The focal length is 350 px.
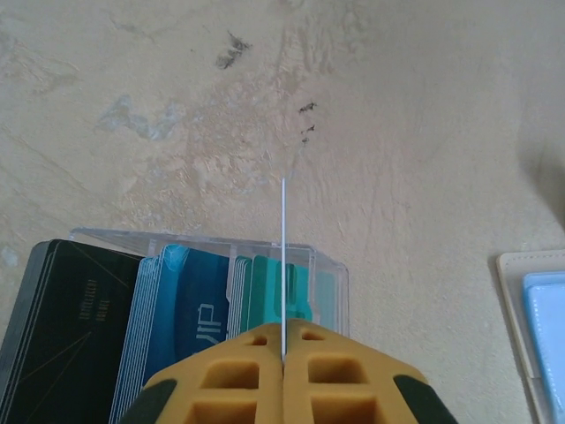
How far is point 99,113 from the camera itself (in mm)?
242

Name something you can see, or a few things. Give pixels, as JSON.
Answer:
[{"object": "clear tray", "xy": [328, 269]}]

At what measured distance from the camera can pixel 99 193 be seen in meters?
0.219

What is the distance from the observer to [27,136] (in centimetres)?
24.2

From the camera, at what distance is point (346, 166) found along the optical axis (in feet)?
0.682

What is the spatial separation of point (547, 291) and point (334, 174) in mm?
121

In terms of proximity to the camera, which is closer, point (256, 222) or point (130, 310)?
point (130, 310)

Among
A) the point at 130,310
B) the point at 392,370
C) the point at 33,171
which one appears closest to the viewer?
the point at 392,370

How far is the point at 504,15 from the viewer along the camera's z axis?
0.236m

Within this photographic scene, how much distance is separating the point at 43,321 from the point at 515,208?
22.7cm

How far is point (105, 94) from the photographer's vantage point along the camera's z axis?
24.8 cm

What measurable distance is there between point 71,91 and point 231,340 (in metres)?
0.254

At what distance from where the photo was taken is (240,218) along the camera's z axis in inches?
7.99

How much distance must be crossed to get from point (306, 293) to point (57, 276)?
0.306 ft

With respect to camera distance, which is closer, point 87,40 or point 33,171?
point 33,171

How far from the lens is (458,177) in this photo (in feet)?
0.649

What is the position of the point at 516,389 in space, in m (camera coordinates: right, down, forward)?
(0.110, 0.083, 0.159)

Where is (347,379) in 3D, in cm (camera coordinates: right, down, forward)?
(1.4, 3.6, 7.2)
